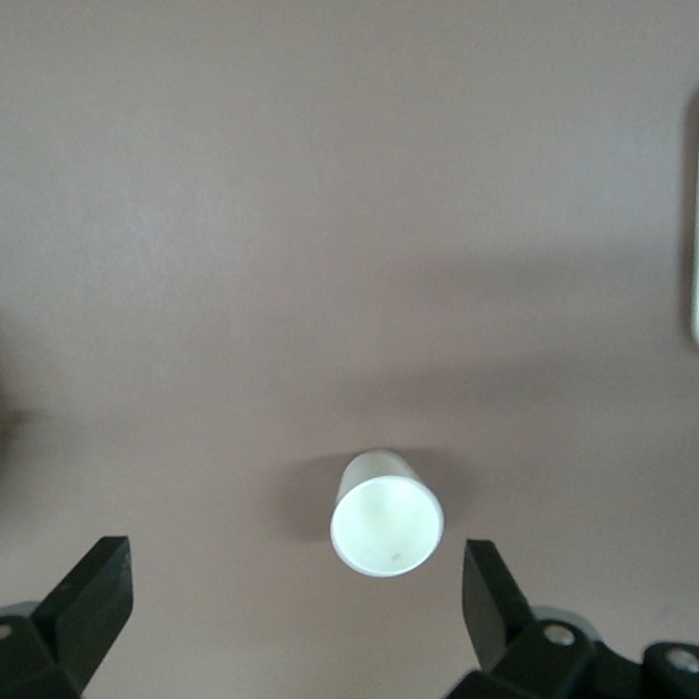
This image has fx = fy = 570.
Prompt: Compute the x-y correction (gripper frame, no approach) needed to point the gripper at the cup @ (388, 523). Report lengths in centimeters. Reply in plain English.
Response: To center the cup @ (388, 523) on the tool axis, the gripper moves 5 cm to the right and 8 cm down.

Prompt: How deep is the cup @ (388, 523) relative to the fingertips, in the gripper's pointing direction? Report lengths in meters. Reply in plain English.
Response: For the fingertips to be even with the cup @ (388, 523), the arm must advance 0.23 m.

